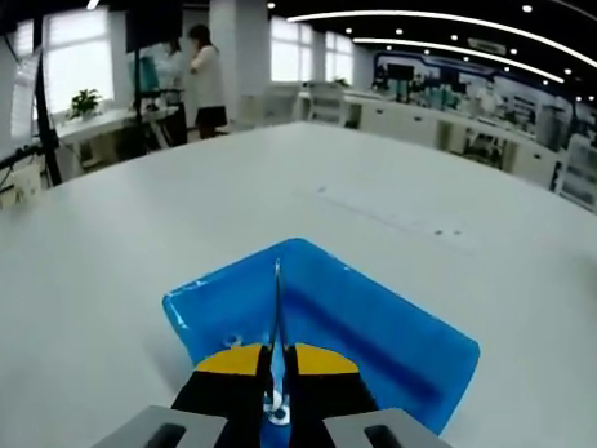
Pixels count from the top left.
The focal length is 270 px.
closer one (the spot at pixel (326,87), the spot at pixel (475,67)): spot at pixel (326,87)
the spot at pixel (342,200) observed depth (centimetres): 41.3
depth excess of the spot at pixel (125,125) over the container located at (375,336) (centimetres): 140.3
the spot at pixel (307,147) depth value (centimetres): 69.0
distance the spot at pixel (326,87) to the container located at (375,336) (centimetres): 288.8
the spot at pixel (237,155) observed depth (centimetres): 61.1
spatial distance the spot at pixel (125,125) to the spot at pixel (237,155) (centimetres): 155.9
